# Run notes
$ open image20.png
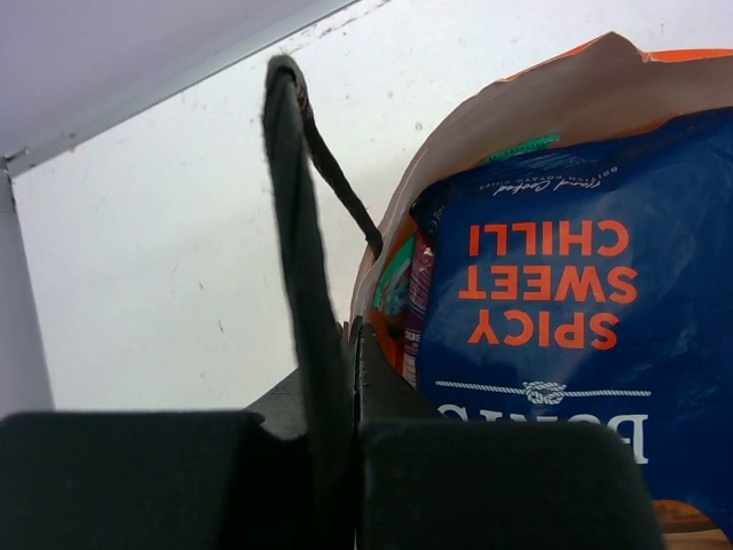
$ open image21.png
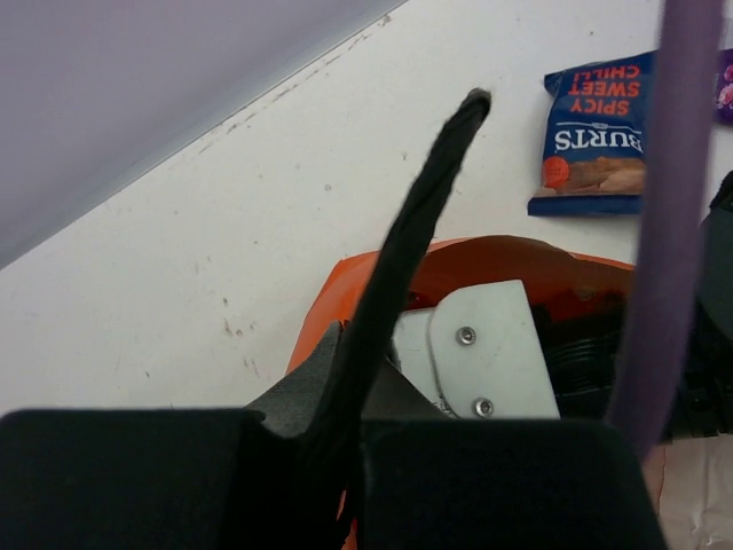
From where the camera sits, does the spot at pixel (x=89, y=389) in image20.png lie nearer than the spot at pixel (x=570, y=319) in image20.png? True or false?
False.
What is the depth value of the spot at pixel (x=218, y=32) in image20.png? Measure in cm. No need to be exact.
Looks like 49 centimetres.
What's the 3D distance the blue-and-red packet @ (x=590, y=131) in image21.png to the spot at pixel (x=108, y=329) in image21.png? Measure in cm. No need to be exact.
I get 53 centimetres.
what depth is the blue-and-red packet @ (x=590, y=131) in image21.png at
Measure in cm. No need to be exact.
About 42 centimetres.
